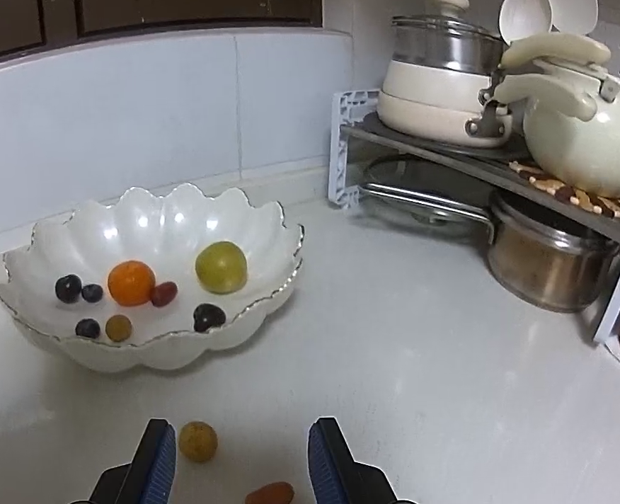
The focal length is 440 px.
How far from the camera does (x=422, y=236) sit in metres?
0.569

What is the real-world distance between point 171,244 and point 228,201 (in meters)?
0.080

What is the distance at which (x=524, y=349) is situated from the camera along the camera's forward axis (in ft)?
1.239

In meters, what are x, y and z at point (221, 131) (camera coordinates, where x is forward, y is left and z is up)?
(0.535, 0.107, 0.156)

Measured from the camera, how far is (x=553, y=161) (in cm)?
40.3

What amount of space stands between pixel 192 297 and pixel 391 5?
53.2 centimetres

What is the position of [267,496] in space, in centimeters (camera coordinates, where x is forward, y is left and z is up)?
(22.4, 2.1, -14.1)

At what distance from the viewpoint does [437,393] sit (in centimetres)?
32.4

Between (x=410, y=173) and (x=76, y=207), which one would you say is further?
(x=410, y=173)

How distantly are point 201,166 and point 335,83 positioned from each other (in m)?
0.232

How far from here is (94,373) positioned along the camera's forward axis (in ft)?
1.035

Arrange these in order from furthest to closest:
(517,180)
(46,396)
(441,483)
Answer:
(517,180) > (46,396) > (441,483)

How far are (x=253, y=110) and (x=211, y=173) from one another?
10.0 cm

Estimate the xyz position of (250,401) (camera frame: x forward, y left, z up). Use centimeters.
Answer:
(30.6, 4.3, -11.0)

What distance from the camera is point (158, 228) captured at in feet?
1.568

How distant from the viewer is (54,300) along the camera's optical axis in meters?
0.371

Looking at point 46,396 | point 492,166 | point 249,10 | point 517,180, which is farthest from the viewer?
point 249,10

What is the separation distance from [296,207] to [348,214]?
0.075 metres

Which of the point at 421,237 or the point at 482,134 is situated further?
the point at 421,237

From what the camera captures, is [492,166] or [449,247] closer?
[492,166]

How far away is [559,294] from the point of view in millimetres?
423

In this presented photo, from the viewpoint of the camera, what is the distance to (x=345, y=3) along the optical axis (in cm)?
57.3

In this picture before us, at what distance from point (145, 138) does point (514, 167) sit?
0.417 metres
